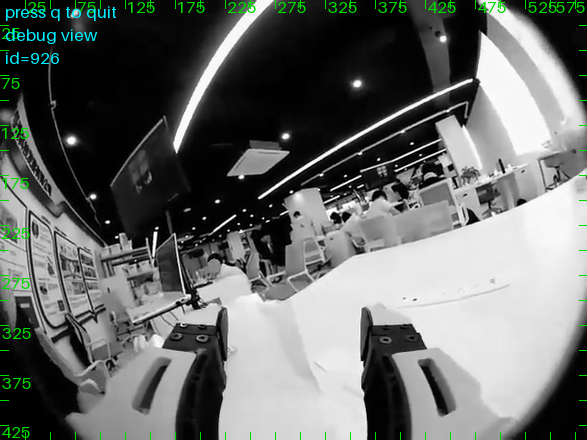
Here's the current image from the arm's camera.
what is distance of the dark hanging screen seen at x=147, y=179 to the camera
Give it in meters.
0.66
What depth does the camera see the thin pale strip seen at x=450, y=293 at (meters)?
0.30
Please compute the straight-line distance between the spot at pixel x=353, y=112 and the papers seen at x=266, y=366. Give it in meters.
4.00
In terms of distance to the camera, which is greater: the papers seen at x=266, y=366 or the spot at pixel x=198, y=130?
spot at pixel x=198, y=130
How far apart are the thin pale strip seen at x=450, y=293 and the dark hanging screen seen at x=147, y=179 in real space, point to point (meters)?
1.11
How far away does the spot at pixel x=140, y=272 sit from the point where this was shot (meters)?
3.58
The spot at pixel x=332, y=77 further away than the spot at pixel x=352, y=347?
yes
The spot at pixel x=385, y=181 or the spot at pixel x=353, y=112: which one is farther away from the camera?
spot at pixel x=353, y=112
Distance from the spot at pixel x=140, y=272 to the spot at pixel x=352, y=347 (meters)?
5.18
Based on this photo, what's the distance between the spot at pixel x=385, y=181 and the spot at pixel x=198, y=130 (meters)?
3.05
